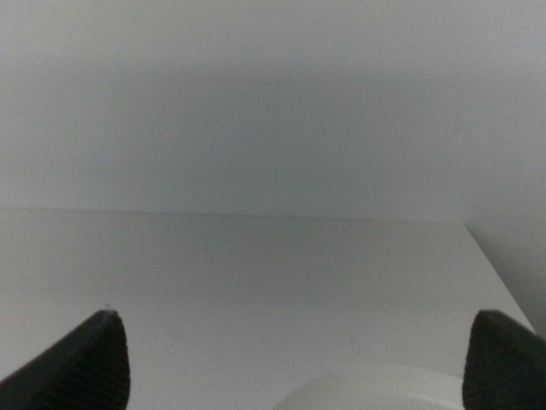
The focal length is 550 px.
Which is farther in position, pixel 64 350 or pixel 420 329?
pixel 420 329

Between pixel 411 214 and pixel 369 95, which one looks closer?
pixel 369 95

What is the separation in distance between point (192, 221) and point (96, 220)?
10.8 centimetres

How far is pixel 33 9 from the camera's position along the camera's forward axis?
0.590 m

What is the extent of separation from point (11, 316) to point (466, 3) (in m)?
0.526

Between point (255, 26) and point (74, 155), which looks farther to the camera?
point (74, 155)

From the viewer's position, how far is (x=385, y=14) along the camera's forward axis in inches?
22.98

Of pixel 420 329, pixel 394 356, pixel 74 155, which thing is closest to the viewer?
pixel 394 356

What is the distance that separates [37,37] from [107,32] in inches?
3.02

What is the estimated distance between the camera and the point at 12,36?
1.972ft

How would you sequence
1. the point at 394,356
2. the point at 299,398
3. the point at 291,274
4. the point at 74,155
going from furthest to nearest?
the point at 74,155 → the point at 291,274 → the point at 394,356 → the point at 299,398

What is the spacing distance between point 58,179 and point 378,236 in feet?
1.258

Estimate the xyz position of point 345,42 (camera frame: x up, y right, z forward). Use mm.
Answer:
(174, 77, 595)

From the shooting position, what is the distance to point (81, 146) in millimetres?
648

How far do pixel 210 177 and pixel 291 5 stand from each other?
0.213 metres

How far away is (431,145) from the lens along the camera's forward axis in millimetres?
635

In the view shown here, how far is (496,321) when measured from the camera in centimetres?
10.9

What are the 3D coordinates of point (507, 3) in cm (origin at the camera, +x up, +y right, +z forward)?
(20.8, 24.1, 57.6)

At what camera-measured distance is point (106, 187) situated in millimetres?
667

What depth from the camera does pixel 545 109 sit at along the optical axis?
2.020ft

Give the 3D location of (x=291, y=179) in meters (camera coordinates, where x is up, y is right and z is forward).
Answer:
(0.030, 0.022, 0.656)

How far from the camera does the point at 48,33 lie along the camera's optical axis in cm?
60.0

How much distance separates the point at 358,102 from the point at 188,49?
196 mm
